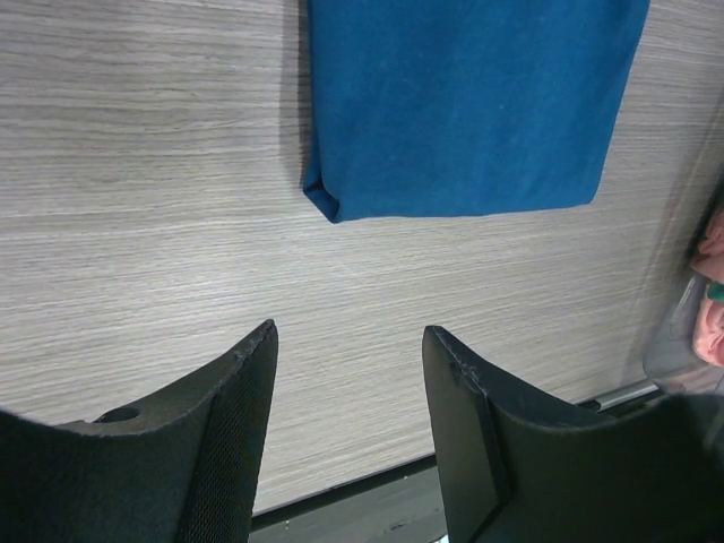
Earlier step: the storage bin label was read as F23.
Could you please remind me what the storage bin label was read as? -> F23
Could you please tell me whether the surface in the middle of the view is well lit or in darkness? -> Well lit
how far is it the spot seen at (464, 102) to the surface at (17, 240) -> Approximately 8.8 inches
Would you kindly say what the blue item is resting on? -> The blue item is lying on a light surface with a wood-grain pattern.
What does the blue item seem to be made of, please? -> It seems to be made of soft fabric.
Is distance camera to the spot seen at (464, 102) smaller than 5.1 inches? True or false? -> False
